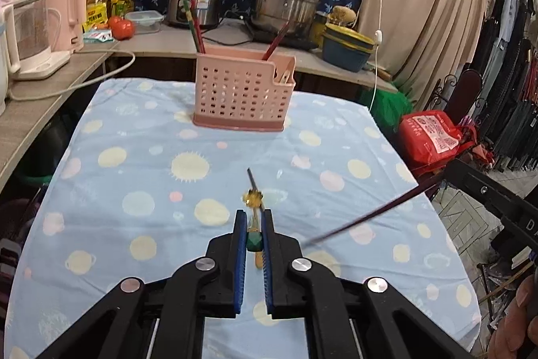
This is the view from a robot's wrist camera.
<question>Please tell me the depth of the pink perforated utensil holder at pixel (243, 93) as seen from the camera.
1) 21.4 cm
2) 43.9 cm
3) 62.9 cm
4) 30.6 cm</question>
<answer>2) 43.9 cm</answer>
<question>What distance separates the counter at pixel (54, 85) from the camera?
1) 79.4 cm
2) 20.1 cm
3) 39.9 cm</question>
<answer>3) 39.9 cm</answer>
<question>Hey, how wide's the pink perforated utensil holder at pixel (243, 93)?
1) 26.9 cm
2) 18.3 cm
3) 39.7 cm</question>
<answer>2) 18.3 cm</answer>
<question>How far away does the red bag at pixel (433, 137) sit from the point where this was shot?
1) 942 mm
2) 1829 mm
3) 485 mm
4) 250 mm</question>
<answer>1) 942 mm</answer>
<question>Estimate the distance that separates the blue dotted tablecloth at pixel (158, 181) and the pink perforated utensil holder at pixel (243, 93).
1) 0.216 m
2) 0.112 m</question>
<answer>1) 0.216 m</answer>
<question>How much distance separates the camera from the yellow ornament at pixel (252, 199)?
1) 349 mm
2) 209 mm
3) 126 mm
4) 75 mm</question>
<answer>1) 349 mm</answer>
